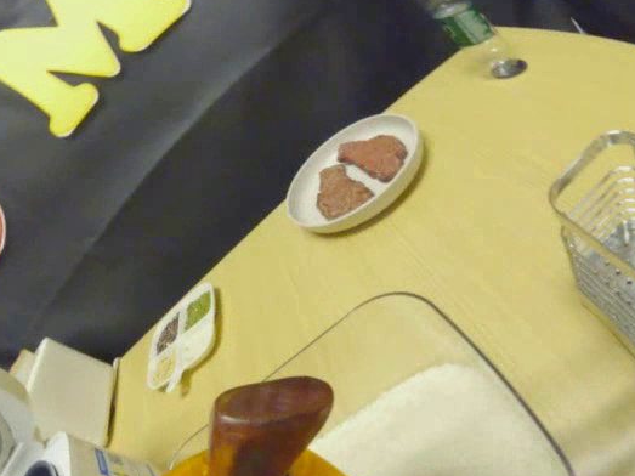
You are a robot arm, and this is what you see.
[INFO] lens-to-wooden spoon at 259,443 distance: 78 millimeters.
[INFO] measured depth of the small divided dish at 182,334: 546 millimeters.
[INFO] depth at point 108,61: 530 millimeters.
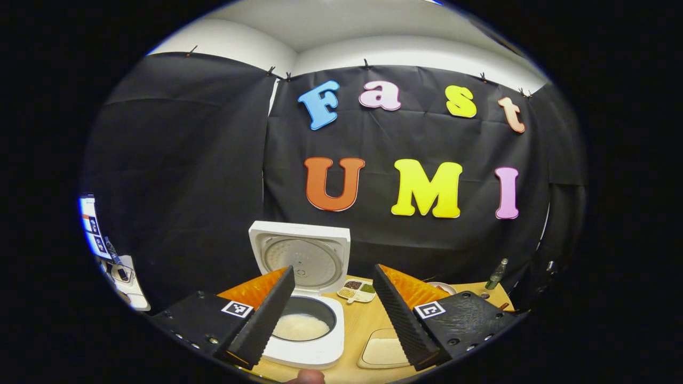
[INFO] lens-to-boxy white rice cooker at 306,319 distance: 348 millimeters.
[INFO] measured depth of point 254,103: 755 millimeters.
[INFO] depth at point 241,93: 658 millimeters.
